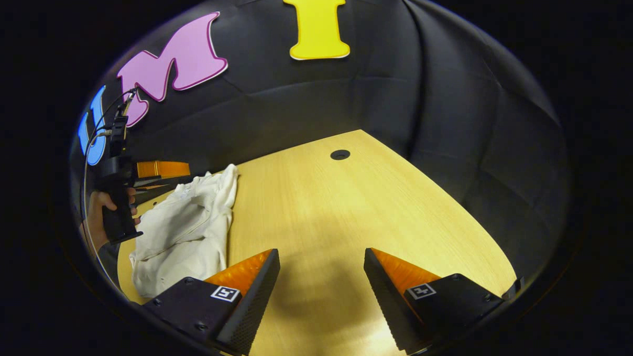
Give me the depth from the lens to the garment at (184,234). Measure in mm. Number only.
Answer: 298
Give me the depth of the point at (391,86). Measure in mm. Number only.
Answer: 450
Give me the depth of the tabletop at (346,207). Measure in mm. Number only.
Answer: 308
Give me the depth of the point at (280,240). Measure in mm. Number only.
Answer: 278
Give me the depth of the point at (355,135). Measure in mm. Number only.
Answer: 555
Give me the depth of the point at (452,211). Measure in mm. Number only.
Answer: 231
